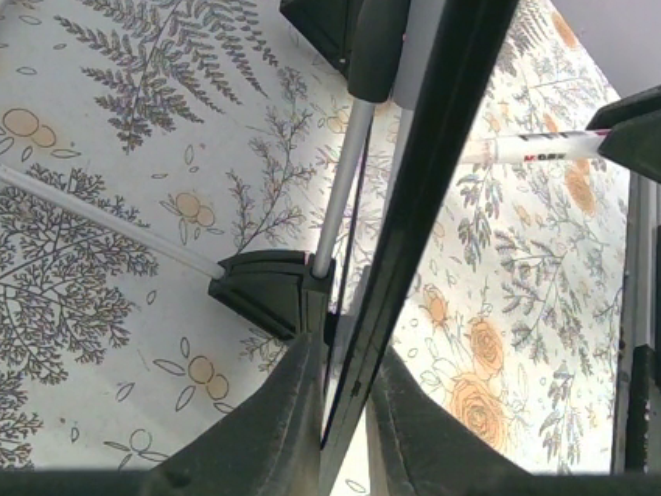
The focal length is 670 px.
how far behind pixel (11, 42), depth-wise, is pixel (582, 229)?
0.254m.
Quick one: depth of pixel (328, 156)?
0.312m.
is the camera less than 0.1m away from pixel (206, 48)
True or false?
False.
